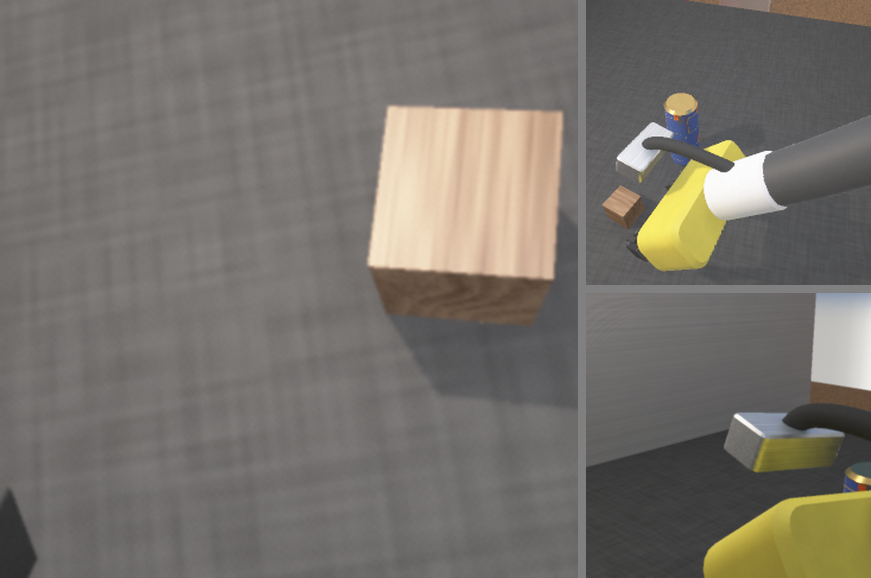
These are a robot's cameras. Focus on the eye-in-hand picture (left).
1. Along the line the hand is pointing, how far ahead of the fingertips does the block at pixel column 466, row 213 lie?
around 0.079m
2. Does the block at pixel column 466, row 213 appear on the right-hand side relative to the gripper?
yes
